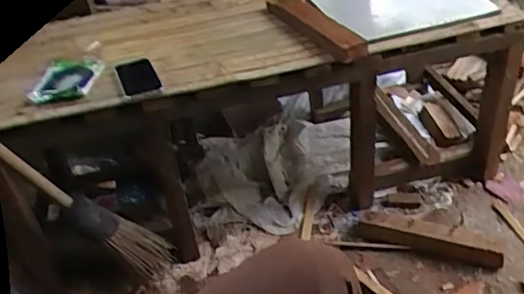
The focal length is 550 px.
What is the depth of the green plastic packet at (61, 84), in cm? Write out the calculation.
Opposite edges: (26, 95), (104, 64)
Actual size ≈ 16.0 cm
Apparent size = √((104 − 26)² + (95 − 64)²) = 84 px
Depth = focal length × actual size / apparent size = 550 × 16.0 / 84 = 104.8 cm
